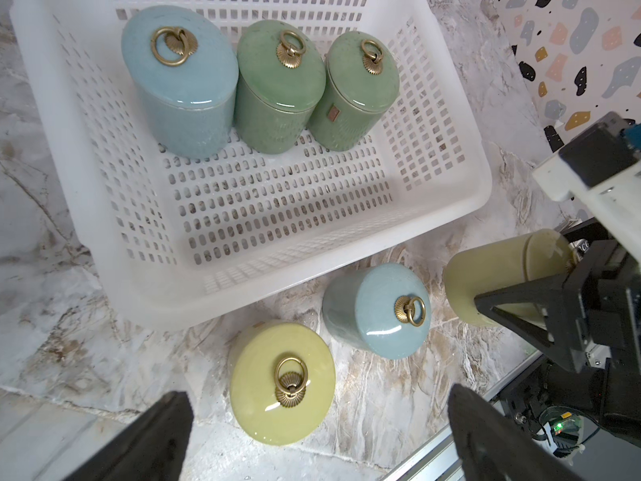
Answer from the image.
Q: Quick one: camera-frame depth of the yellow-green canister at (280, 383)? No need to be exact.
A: 0.18 m
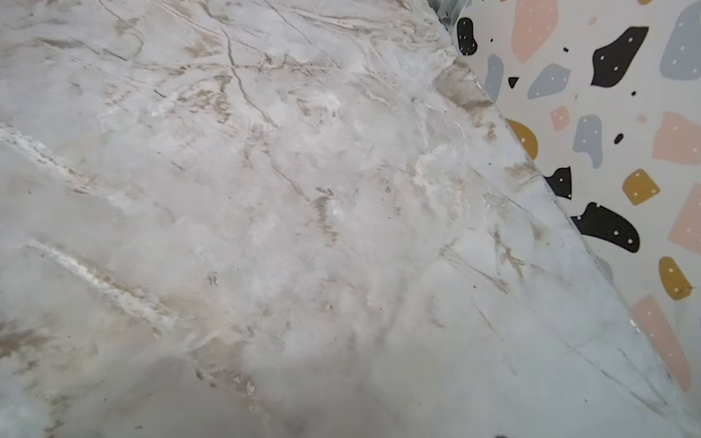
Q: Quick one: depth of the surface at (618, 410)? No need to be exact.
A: 0.20 m
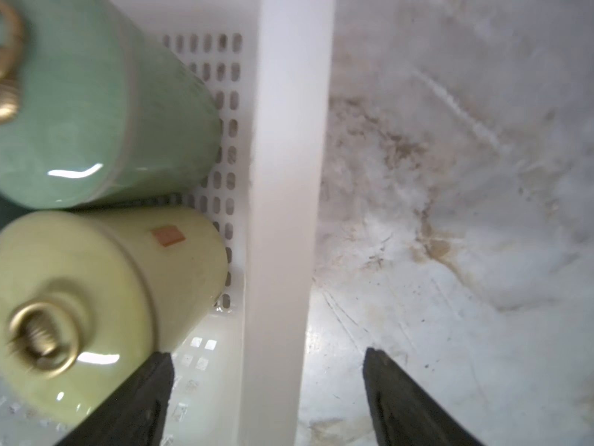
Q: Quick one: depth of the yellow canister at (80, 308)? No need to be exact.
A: 0.07 m
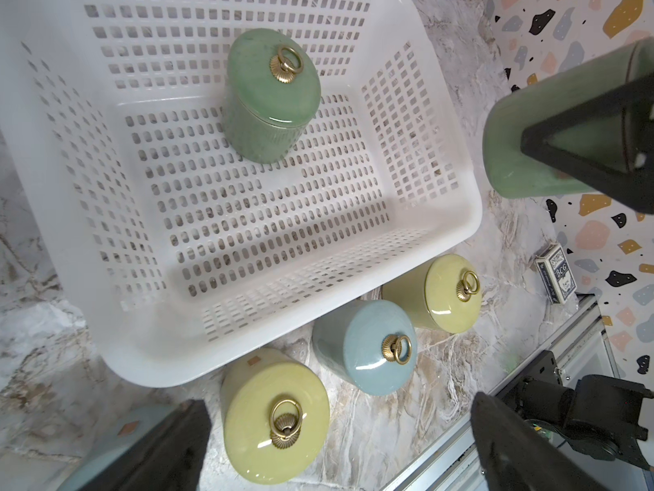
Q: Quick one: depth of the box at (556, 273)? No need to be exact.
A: 0.48 m
